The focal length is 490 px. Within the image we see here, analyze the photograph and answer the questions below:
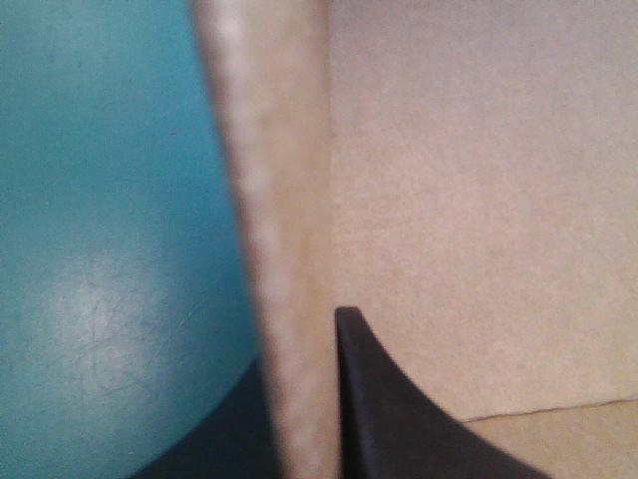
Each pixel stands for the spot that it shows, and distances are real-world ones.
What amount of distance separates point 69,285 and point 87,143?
0.075 m

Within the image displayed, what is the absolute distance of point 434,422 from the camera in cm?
7.0

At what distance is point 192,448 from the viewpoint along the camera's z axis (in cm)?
6.6

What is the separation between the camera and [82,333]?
26.0 cm

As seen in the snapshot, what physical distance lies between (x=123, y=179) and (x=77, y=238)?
0.039 meters

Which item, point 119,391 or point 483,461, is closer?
point 483,461

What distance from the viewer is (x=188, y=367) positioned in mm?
261

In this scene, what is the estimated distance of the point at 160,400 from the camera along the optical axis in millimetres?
261

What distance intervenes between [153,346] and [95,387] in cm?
3.7

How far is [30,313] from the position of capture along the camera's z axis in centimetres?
25.9

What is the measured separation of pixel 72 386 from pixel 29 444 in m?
0.038

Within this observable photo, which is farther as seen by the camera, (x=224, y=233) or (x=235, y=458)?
(x=224, y=233)

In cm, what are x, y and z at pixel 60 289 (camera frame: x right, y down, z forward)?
(-13.2, 3.9, 25.9)

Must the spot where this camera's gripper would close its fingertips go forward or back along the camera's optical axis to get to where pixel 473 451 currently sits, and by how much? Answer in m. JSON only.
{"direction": "back", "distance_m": 0.058}

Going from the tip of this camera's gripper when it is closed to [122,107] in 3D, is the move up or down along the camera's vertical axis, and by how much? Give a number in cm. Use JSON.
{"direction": "up", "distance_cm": 8.8}

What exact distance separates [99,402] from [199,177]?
0.424ft

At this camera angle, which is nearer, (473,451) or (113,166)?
(473,451)

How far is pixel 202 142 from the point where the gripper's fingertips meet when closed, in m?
0.168

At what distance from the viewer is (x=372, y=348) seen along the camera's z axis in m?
0.094

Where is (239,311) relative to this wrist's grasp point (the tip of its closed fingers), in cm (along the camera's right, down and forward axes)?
(-4.1, 2.0, 14.1)

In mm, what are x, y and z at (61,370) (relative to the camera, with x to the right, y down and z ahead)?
(-132, 81, 259)

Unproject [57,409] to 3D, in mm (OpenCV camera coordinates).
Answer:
(-134, 102, 260)

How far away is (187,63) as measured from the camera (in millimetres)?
260

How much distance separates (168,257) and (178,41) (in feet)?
0.373

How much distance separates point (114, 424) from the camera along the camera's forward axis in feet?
0.854
